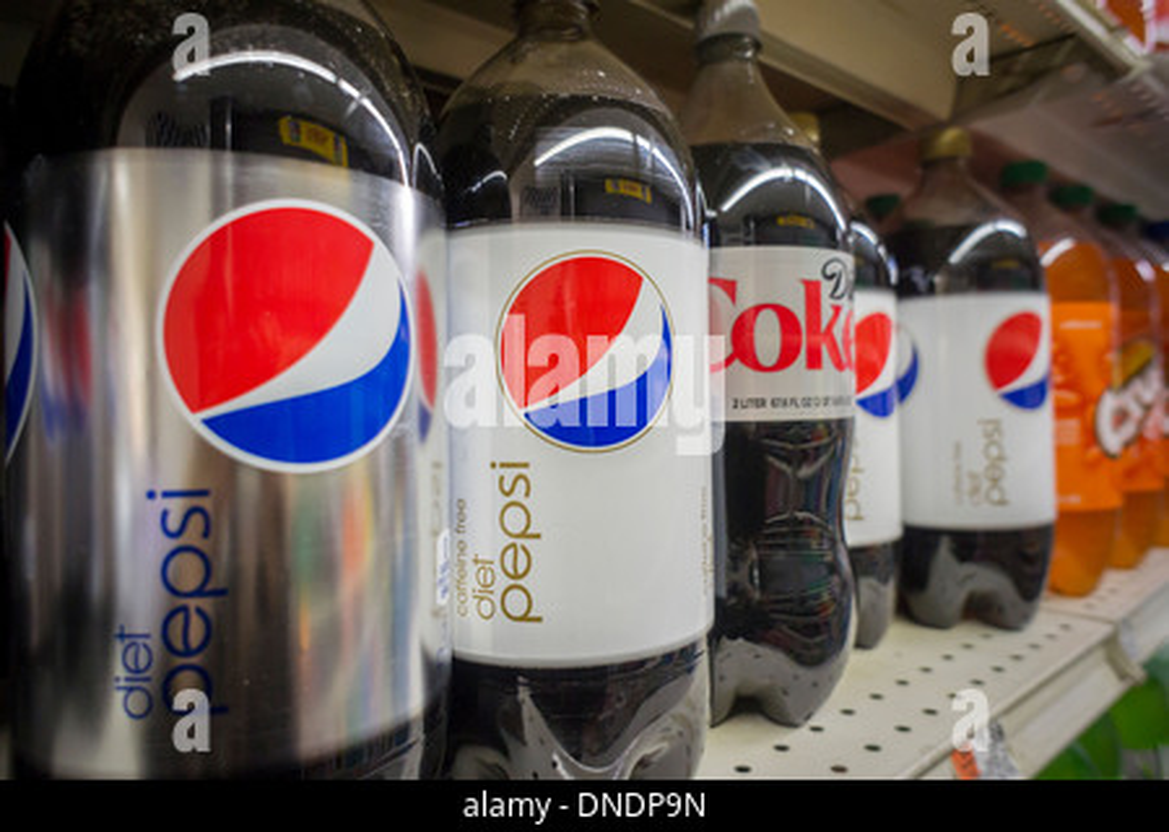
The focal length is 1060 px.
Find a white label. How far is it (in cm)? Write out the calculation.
Location: (578, 443)
Opposite edges: (578, 224), (578, 661)
Size in pixels = 661 - 224 = 437 px
Actual size ≈ 13.8 cm
Distance = focal length × actual size / size in pixels = 1060 × 13.8 / 437 = 33.5 cm
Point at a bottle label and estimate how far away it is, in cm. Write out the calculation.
Location: (229, 456)
Opposite edges: (224, 154), (240, 768)
Size in pixels = √((240 - 224)² + (768 - 154)²) = 614 px
Actual size ≈ 15.9 cm
Distance = focal length × actual size / size in pixels = 1060 × 15.9 / 614 = 27.4 cm
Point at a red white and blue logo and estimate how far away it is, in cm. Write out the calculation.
Location: (289, 336)
Opposite edges: (258, 204), (320, 469)
Size in pixels = √((320 - 258)² + (469 - 204)²) = 272 px
Actual size ≈ 7.1 cm
Distance = focal length × actual size / size in pixels = 1060 × 7.1 / 272 = 27.7 cm
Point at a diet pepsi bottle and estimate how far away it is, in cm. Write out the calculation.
Location: (972, 399)
Opposite edges: (957, 128), (988, 622)
Size in pixels = √((988 - 957)² + (622 - 128)²) = 495 px
Actual size ≈ 27.2 cm
Distance = focal length × actual size / size in pixels = 1060 × 27.2 / 495 = 58.2 cm
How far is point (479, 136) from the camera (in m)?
0.359
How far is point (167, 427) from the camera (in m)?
0.271
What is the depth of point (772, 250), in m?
0.420
